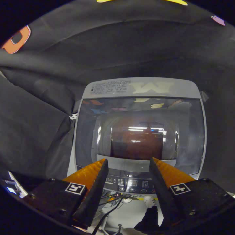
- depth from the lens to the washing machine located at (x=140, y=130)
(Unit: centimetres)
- 23.9 cm
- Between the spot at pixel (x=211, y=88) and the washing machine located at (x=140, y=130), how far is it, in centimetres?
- 97.4 cm
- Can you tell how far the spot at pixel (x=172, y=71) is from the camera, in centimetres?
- 60.1 cm
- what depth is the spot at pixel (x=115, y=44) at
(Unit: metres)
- 0.409 m
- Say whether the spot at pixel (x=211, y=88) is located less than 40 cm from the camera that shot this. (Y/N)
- N
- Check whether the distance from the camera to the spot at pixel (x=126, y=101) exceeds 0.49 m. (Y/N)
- N
